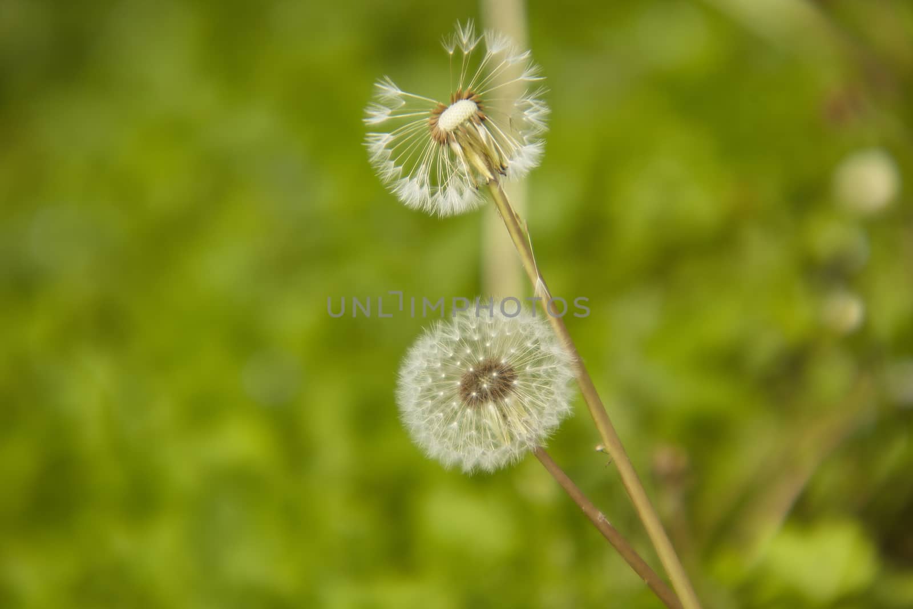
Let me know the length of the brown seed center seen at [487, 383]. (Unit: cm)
1.3 cm

